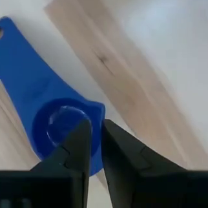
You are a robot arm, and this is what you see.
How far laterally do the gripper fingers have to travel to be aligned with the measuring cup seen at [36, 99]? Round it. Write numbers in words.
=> Four centimetres to the left
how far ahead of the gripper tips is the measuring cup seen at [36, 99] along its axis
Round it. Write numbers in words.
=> Four centimetres
